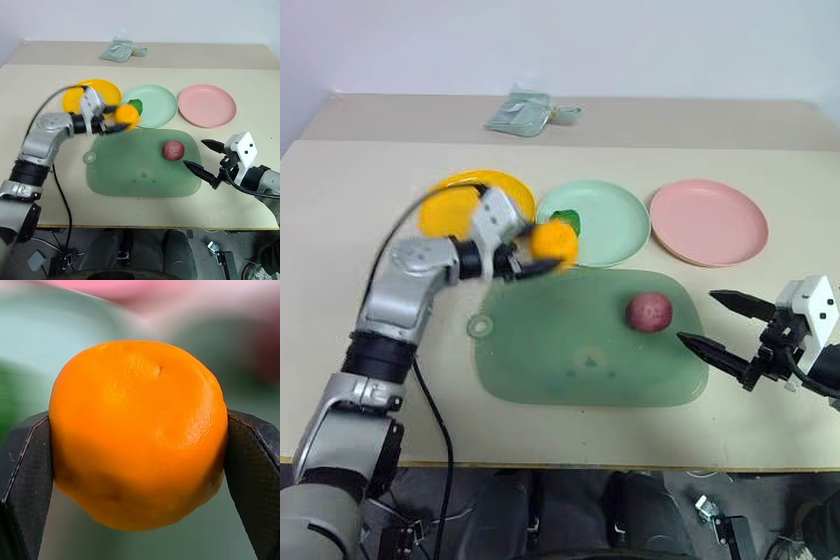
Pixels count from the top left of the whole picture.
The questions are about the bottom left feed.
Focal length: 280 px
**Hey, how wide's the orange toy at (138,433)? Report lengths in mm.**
55 millimeters.

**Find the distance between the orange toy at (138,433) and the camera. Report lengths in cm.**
7.7 centimeters.

